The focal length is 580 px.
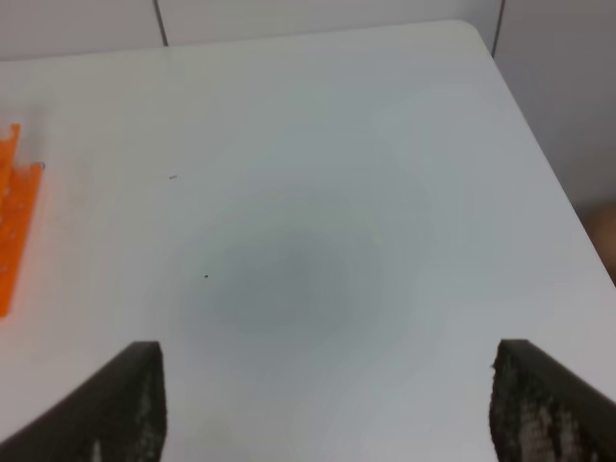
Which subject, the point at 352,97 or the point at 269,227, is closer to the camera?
the point at 269,227

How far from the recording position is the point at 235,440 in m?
0.38

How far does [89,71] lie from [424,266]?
1.449ft

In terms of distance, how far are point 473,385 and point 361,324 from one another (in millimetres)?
87

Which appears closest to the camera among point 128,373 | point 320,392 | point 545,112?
point 128,373

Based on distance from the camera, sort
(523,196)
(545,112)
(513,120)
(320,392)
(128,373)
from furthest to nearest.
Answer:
(545,112), (513,120), (523,196), (320,392), (128,373)

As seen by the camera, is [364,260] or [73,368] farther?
[364,260]

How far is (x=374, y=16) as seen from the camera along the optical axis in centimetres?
68.8

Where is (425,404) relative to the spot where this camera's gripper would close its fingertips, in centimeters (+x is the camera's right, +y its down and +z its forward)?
(7.4, 8.4, 26.9)

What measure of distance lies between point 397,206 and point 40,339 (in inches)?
11.83

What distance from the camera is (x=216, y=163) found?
1.818ft

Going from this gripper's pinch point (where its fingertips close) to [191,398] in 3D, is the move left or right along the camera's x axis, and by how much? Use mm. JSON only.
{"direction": "left", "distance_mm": 83}

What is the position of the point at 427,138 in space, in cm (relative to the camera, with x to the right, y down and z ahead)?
(11.4, -9.1, 56.7)

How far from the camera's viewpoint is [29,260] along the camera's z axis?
48.4 cm

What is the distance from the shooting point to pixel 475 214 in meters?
0.50

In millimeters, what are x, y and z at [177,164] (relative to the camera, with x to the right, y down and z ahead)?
(-125, -64, 555)

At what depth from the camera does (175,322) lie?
0.44m

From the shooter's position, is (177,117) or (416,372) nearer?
(416,372)

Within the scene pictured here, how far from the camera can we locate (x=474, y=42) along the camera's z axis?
0.67 metres

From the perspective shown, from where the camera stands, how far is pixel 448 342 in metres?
0.42

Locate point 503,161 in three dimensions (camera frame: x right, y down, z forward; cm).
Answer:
(17.8, -6.5, 54.2)

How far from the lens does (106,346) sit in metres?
0.43

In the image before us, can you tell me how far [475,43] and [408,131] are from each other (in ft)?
0.58

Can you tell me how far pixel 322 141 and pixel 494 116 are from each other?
17.2cm

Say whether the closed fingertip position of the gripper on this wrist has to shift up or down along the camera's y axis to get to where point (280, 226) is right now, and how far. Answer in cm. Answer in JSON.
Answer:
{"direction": "up", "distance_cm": 3.4}

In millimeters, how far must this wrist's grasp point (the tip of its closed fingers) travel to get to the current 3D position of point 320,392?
288

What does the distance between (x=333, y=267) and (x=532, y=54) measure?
1.505 ft
